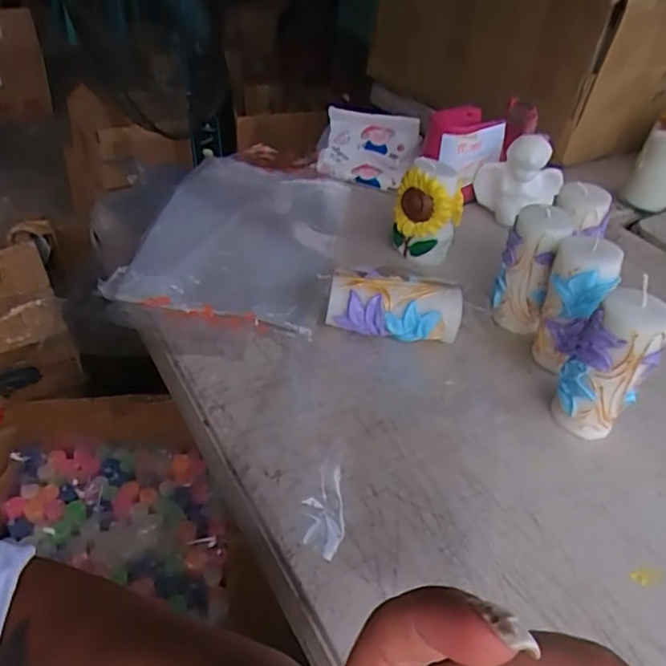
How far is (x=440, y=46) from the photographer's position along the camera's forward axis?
98.2 centimetres

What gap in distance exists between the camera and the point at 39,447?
2.519 feet

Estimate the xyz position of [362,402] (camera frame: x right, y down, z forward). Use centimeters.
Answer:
(2.2, 5.3, 44.8)

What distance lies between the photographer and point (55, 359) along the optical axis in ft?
2.53

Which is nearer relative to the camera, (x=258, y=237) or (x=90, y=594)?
(x=90, y=594)

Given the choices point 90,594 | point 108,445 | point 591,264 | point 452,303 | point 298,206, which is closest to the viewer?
point 90,594

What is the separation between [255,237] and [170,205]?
4.32 inches

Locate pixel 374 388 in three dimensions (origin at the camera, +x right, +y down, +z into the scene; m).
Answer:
(0.033, 0.044, 0.463)

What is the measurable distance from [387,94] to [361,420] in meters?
0.78

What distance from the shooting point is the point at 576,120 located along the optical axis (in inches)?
31.82

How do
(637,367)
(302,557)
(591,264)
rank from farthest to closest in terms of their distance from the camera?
(591,264) → (637,367) → (302,557)

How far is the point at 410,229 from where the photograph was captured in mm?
602

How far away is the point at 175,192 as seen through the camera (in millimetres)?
619

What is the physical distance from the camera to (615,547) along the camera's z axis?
37.4 cm

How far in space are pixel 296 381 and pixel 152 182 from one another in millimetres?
342

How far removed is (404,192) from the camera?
1.962ft

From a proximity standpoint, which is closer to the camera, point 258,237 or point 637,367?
point 637,367

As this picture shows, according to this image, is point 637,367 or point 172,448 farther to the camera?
point 172,448

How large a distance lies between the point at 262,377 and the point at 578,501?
245 millimetres

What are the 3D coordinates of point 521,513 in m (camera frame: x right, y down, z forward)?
(0.125, 0.119, 0.386)

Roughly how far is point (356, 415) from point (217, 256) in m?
0.20

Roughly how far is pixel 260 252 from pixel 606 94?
57.6cm

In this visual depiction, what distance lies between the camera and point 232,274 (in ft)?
1.70
